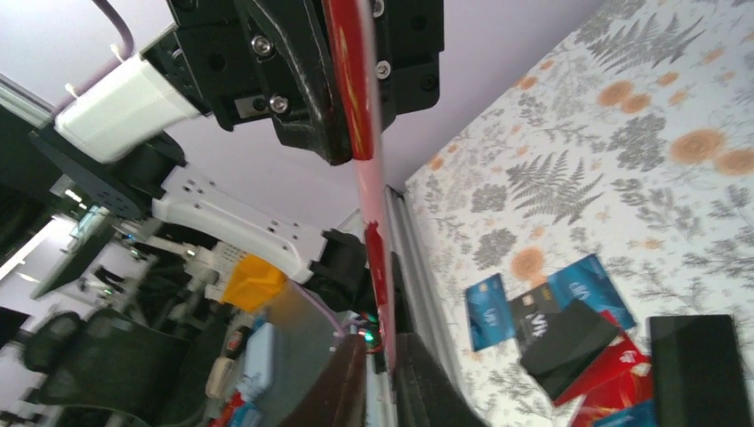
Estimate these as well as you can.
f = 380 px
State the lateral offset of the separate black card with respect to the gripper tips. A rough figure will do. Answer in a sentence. The lateral offset of the separate black card from the gripper fingertips is 23 cm to the right.
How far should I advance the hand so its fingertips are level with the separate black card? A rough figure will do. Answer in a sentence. In the gripper's forward direction, the gap from the tips to the separate black card measures 14 cm.
